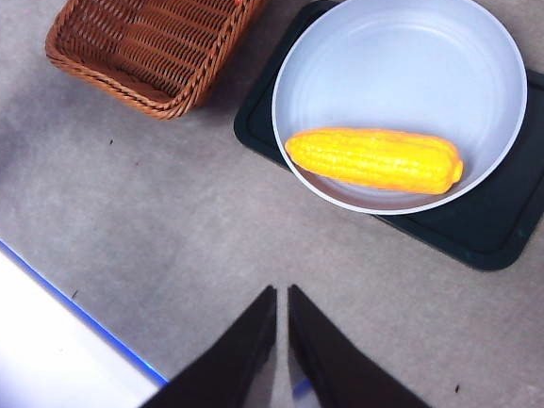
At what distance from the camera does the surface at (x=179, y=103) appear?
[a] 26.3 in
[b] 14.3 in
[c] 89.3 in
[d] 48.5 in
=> [b]
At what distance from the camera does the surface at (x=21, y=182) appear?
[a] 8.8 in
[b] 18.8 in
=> [b]
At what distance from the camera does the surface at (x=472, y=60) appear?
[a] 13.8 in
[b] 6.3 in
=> [a]
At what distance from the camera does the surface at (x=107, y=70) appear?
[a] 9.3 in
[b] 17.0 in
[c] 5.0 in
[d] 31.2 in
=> [b]
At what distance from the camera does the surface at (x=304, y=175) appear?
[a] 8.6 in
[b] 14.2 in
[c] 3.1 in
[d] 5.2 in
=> [b]
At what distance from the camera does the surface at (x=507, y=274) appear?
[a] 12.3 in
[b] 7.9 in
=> [a]
